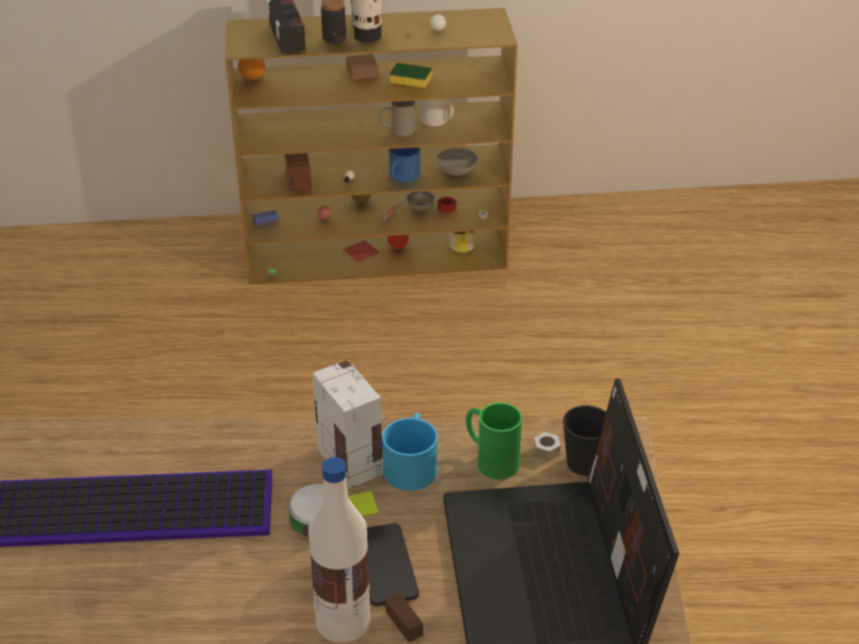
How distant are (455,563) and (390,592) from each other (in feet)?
0.348

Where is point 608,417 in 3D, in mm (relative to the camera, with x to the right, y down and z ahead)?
(263, 140, 1982)

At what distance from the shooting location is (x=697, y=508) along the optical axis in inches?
130.05

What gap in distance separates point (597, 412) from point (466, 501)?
0.250m

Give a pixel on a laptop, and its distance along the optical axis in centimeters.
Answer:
(566,550), 196.5 centimeters

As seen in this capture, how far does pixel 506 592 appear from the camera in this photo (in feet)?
6.245

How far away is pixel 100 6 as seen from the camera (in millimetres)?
3857

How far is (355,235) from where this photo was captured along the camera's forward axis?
12.998 feet

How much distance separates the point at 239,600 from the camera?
190.7cm

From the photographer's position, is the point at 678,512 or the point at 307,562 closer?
the point at 307,562

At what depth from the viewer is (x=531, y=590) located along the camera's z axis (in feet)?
6.253

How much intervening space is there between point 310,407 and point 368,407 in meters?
1.611

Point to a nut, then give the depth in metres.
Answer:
[547, 441], 2.153 metres

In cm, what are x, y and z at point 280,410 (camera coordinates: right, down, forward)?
(-39.7, 23.7, 358.5)

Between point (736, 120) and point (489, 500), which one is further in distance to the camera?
point (736, 120)

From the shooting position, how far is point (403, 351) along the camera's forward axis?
378.3 cm

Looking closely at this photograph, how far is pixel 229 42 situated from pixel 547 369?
124.3 cm

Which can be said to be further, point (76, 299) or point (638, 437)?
point (76, 299)

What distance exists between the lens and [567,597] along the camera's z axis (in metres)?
1.896
